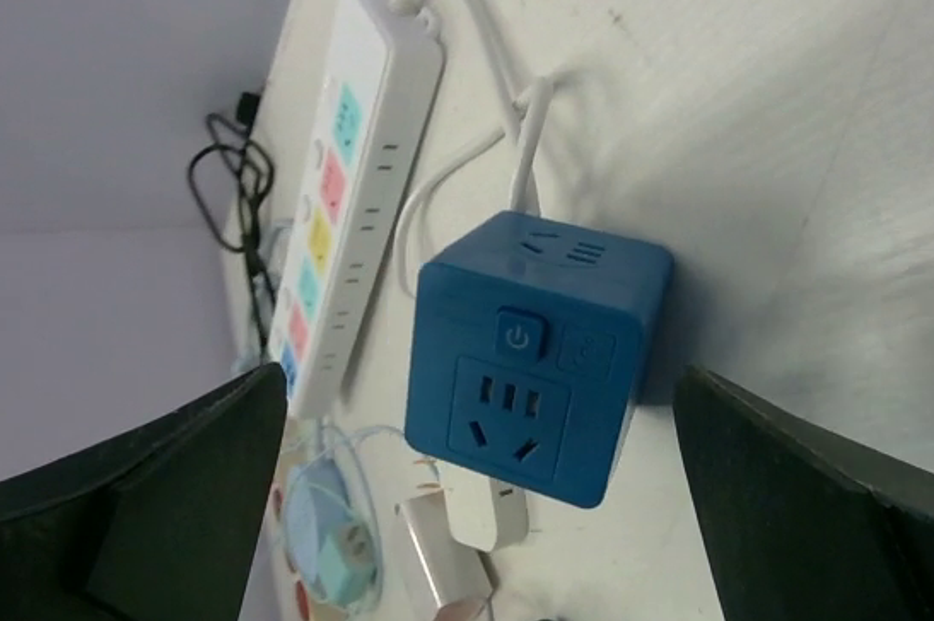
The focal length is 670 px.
| jaw tips to the plug at (537, 311) forward along the gripper's pointing direction | 2.1cm |
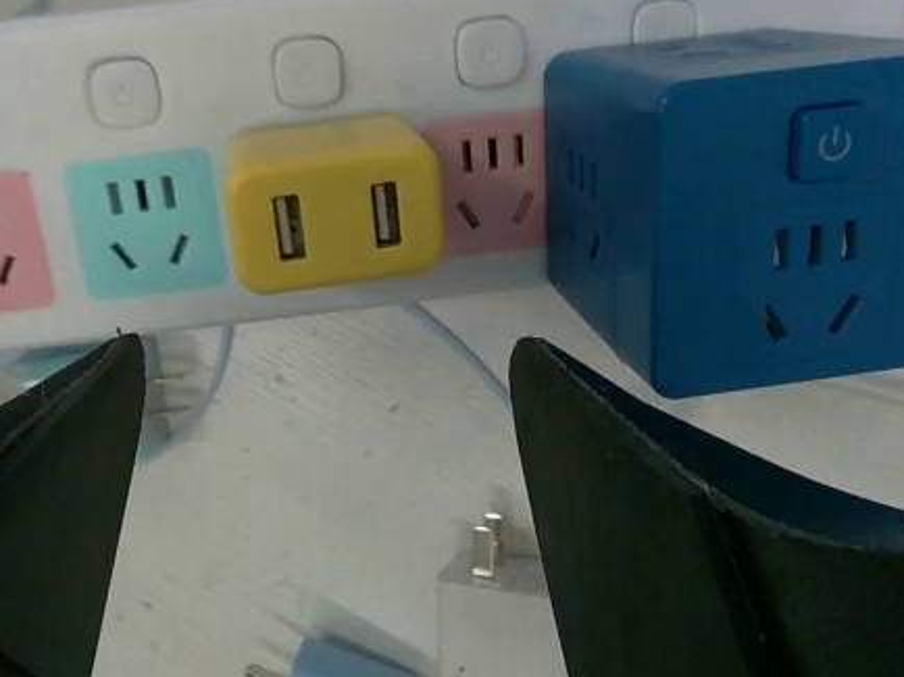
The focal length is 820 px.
| jaw tips to the yellow USB plug at (332, 203) forward along the gripper's pointing direction | 2.8cm |
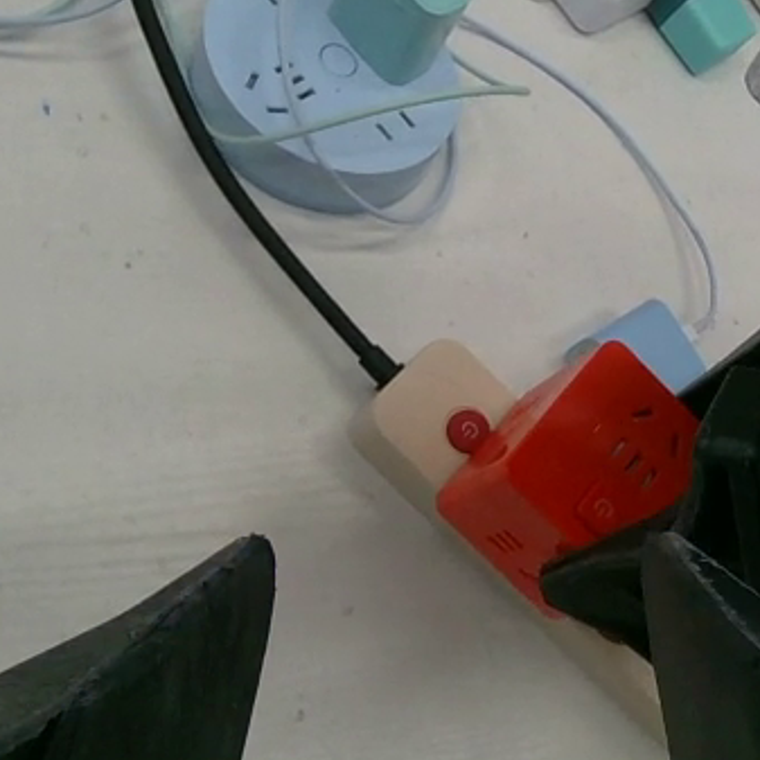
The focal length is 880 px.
| jaw tips to the beige power strip at (400, 431) forward along the gripper's pointing direction | 10.9cm |
